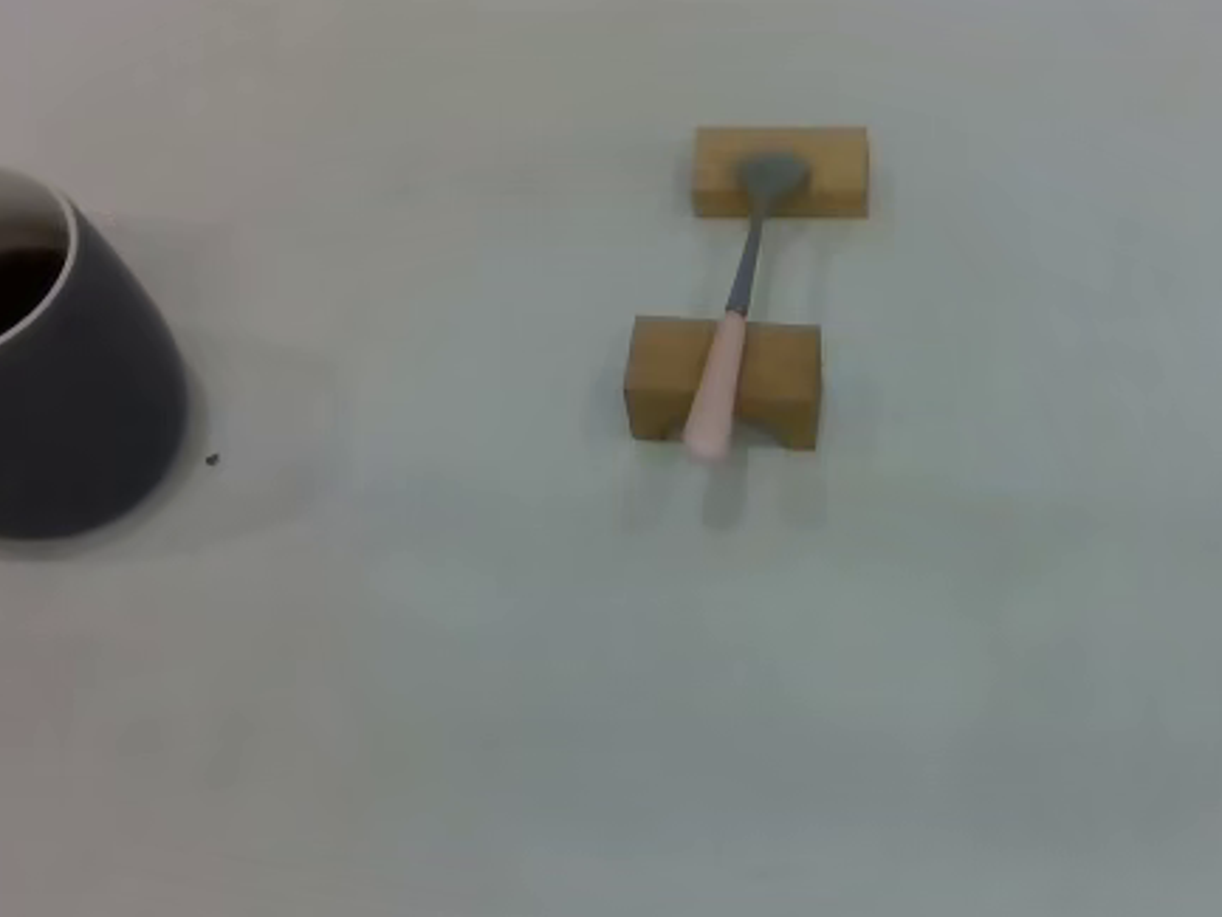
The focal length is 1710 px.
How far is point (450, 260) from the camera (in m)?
0.616
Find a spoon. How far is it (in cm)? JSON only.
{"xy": [726, 334], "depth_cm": 57.2}
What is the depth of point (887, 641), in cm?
54.0
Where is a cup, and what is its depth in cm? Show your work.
Location: (49, 387)
Edge pixels: (63, 198), (63, 537)
Size in the image = 537 − 198 = 339 px
Physical size ≈ 10.6 cm
Depth = focal length × physical size / size in the image = 1710 × 10.6 / 339 = 53.5 cm
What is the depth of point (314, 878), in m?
0.498
